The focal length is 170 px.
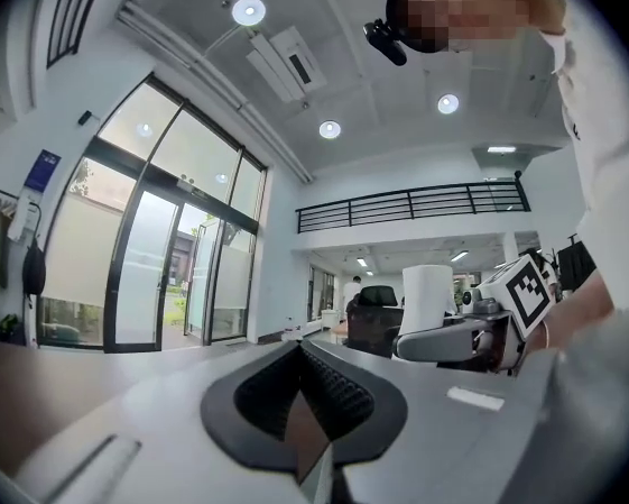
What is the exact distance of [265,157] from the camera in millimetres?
3909

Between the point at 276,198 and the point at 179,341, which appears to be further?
the point at 276,198

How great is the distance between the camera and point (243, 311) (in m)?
3.277

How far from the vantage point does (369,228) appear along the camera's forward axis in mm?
3987

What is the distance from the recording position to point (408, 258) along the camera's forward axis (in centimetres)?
538.2

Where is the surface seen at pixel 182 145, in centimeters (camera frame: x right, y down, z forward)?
(-219.7, -186.0, 213.8)

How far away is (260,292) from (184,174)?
263.7cm

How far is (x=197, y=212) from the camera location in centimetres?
268.3

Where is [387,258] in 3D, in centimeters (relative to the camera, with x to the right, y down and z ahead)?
(244.2, 21.2, 551.3)

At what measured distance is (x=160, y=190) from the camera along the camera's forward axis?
1.855 m

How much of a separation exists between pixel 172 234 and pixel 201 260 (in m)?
0.898

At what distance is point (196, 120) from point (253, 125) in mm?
1216

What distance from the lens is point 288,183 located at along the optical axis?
15.356ft

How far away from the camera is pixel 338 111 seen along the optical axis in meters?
3.738

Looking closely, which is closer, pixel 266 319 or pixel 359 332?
pixel 359 332

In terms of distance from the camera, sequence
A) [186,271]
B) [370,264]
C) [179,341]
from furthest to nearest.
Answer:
1. [370,264]
2. [186,271]
3. [179,341]

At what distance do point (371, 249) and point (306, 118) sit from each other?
404.0cm

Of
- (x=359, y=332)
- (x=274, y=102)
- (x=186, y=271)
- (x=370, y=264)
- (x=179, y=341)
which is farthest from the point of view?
(x=370, y=264)

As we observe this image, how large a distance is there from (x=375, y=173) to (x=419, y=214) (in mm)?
1643

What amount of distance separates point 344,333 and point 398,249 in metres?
3.536

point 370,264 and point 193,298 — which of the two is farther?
point 370,264

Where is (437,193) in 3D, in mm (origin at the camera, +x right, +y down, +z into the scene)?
(2924, -1387, 3508)

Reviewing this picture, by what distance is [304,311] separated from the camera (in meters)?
5.014
